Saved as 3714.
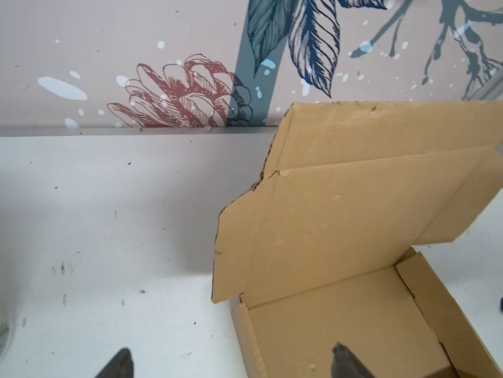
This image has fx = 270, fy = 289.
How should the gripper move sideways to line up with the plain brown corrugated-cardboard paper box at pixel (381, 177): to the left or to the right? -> right
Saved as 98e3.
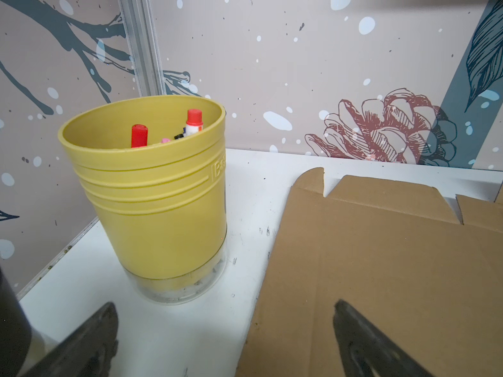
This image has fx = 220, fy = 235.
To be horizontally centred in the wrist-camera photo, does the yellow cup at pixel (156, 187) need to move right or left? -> right
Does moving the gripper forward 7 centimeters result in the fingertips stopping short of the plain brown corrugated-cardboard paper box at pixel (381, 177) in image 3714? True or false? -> true
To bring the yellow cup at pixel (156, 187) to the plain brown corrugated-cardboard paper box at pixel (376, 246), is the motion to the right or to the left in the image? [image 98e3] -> right
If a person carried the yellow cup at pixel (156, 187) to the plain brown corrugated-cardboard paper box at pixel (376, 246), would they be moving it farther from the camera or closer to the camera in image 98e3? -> farther
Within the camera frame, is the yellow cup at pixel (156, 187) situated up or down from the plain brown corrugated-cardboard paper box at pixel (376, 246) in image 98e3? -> up
